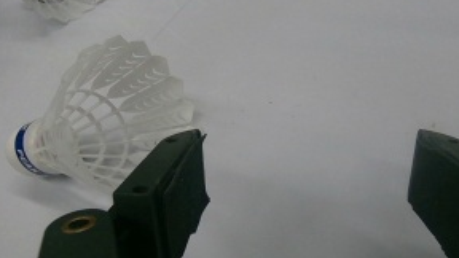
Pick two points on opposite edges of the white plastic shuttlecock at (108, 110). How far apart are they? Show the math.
Physical span: about 7.5 cm
Edge pixels: (29, 172), (167, 66)
Apparent span = sqrt((167 - 29)^2 + (172 - 66)^2) = 174 px
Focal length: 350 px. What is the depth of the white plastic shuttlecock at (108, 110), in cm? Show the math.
Distance = focal length * physical span / apparent span = 350 * 7.5 / 174 = 15.1 cm
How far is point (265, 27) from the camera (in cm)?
21.1
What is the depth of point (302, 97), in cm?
16.8
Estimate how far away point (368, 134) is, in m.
0.15
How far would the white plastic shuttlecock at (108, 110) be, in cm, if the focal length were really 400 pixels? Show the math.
Distance = focal length * physical span / apparent span = 400 * 7.5 / 174 = 17.2 cm
